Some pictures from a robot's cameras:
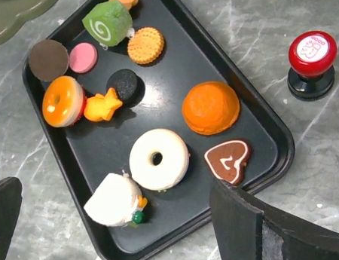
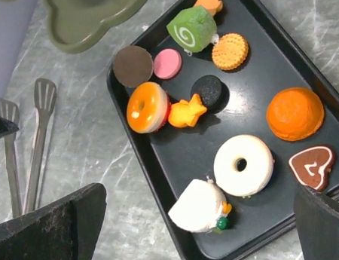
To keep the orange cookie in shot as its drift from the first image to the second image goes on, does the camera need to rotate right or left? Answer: Right
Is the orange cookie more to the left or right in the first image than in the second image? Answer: Left
